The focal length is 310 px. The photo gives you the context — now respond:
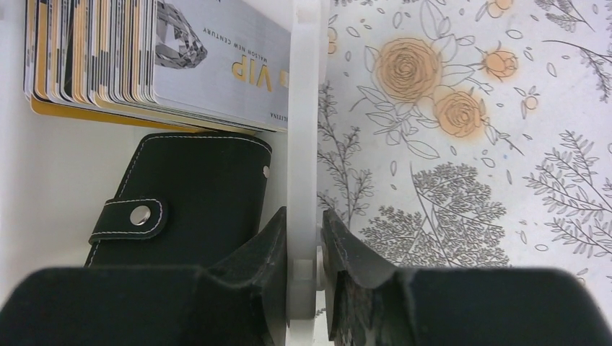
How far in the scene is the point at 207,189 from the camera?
15.5 cm

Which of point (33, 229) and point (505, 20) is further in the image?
point (505, 20)

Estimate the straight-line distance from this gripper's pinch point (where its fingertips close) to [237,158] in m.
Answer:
0.05

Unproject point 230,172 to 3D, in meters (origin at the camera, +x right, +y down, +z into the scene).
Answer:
(-0.040, -0.002, 0.158)

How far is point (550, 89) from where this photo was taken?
185 millimetres

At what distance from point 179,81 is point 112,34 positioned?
0.03 m

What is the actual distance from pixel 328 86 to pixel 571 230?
6.62 inches

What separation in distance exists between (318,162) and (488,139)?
0.10 m

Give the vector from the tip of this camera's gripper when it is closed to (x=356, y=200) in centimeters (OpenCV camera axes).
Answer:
(2.9, -0.4, 3.6)

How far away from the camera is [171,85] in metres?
0.11

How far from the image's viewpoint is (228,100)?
0.14m

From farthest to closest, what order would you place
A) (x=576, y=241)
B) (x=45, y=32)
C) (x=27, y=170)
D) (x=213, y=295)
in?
1. (x=576, y=241)
2. (x=27, y=170)
3. (x=45, y=32)
4. (x=213, y=295)

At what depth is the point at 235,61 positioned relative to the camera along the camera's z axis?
13.6 cm

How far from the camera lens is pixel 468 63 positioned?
18.6 cm

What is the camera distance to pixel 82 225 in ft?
0.54

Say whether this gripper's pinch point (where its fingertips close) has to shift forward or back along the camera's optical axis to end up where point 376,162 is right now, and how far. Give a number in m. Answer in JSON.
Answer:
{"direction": "forward", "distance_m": 0.036}

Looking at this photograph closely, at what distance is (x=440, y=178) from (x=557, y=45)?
0.11 metres

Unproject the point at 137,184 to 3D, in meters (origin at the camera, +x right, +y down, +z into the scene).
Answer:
(-0.088, 0.004, 0.160)

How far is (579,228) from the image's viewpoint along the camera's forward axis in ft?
0.60

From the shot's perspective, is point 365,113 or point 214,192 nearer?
point 214,192

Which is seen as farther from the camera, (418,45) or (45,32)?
(418,45)

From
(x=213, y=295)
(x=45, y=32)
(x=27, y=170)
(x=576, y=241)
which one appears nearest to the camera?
(x=213, y=295)

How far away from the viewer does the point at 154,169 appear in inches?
6.37

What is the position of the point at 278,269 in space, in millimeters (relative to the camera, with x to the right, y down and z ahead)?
(-8, 24, 81)

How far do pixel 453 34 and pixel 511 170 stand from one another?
0.09 meters

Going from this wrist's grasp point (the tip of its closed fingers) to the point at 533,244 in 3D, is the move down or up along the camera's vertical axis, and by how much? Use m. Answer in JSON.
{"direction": "down", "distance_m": 0.022}

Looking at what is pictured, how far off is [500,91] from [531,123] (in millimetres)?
26
